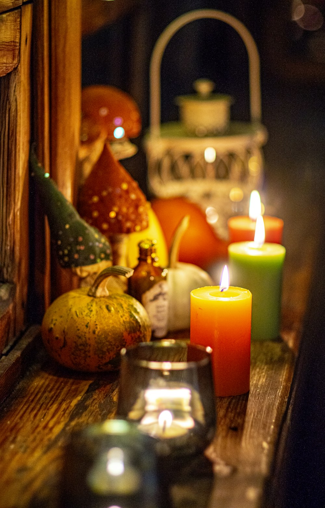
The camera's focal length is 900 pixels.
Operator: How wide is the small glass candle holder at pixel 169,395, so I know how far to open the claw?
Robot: 8.2cm
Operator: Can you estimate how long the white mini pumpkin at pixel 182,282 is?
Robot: 13.0cm
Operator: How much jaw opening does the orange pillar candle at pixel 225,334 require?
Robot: 5.7cm
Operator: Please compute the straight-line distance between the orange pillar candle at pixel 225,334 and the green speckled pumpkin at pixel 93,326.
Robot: 12.8cm
